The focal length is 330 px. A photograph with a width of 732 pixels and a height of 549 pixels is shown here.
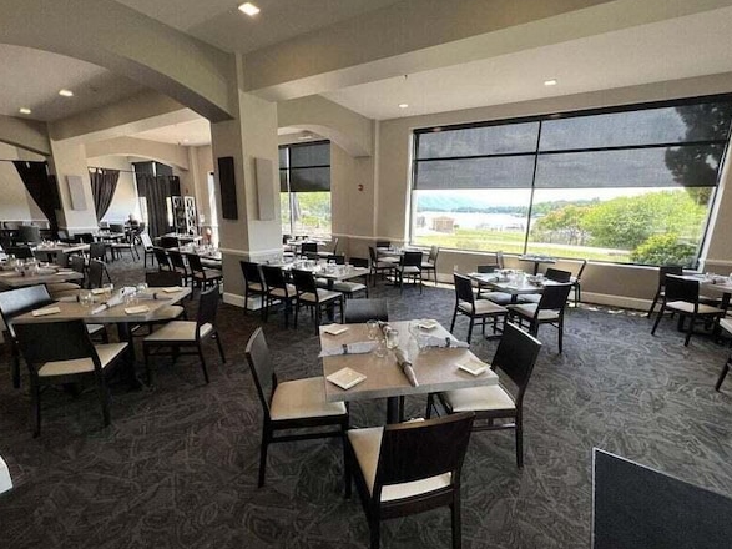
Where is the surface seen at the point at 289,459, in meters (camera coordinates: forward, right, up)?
(2.27, -0.51, -1.27)

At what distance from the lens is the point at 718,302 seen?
4.63 m

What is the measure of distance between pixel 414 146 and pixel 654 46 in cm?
449

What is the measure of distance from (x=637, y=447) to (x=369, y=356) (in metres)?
2.12

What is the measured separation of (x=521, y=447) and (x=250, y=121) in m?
5.24

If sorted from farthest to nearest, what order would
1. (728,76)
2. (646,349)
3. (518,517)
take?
(728,76) → (646,349) → (518,517)

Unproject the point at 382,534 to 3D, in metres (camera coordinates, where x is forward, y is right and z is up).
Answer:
(1.73, 0.09, -1.38)

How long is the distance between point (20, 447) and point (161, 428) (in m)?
0.86

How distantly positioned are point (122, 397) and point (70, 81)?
589 centimetres

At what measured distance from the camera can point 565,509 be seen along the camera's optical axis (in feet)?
6.06

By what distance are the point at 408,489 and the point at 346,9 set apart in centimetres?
434

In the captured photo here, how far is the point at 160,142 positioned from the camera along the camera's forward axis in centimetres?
1166

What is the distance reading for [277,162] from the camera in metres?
5.61

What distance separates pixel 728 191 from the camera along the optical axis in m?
4.92

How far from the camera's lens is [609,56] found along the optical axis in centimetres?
439

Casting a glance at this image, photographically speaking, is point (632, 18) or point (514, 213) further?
point (514, 213)

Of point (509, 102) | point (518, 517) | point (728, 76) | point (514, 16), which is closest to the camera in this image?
point (518, 517)

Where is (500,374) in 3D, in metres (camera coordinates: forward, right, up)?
(3.45, 1.43, -1.06)

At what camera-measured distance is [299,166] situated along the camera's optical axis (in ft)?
32.8

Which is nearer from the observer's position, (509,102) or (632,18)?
(632,18)

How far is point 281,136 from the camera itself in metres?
9.71

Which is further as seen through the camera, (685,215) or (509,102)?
(509,102)

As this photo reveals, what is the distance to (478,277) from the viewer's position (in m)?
4.76
